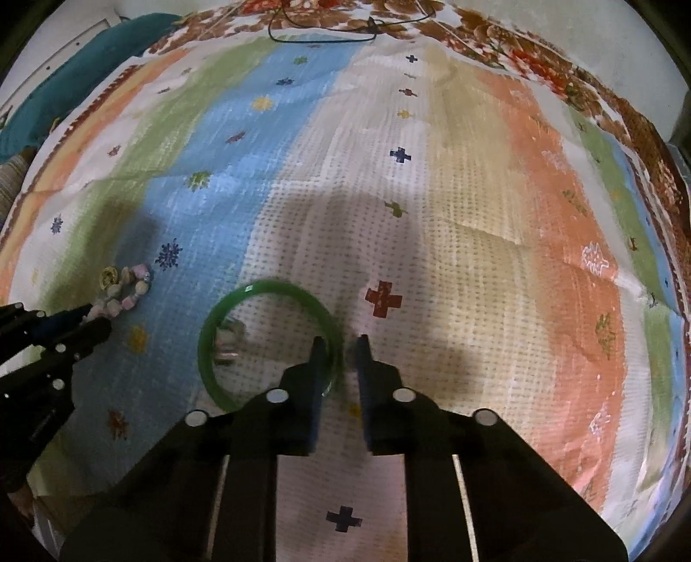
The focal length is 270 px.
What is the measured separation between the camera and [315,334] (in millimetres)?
127

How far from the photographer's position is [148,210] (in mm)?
157

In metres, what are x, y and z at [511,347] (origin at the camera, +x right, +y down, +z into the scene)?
(0.094, 0.037, 0.126)

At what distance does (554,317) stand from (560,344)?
0.061 feet

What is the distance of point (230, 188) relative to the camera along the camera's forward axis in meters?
0.162

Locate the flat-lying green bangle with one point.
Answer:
[267, 341]

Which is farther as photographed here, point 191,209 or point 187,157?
point 187,157

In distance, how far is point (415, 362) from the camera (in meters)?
0.122

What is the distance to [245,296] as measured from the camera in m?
0.134

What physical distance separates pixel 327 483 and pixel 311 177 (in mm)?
176

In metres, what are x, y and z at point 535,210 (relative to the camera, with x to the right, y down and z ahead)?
(0.154, -0.058, 0.169)

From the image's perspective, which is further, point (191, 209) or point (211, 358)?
point (191, 209)

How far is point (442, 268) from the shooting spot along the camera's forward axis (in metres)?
0.142

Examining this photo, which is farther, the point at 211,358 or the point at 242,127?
the point at 242,127

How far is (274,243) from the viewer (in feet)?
0.481

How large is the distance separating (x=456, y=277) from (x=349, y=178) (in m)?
0.092

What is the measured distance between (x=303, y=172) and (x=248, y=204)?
4.3 cm

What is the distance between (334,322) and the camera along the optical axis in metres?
0.129
